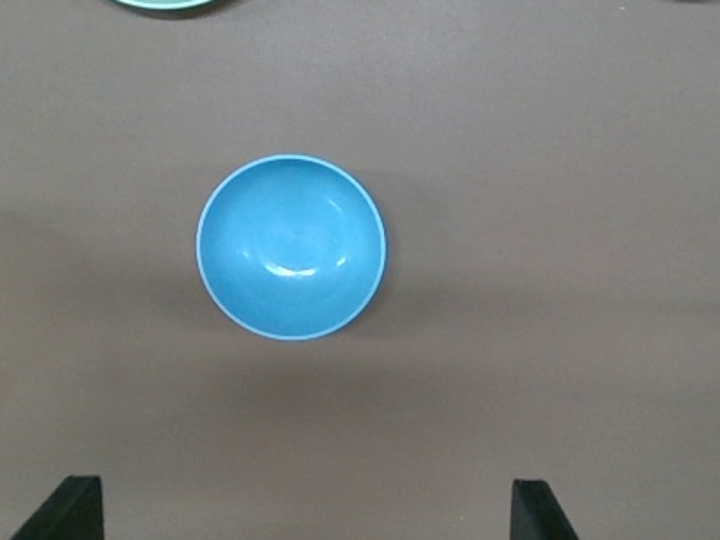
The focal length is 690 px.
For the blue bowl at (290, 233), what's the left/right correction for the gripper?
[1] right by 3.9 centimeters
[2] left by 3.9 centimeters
2
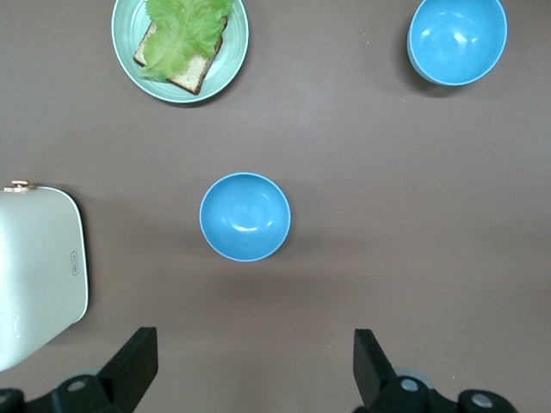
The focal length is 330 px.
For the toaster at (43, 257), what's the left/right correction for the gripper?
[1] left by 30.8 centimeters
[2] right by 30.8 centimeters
1
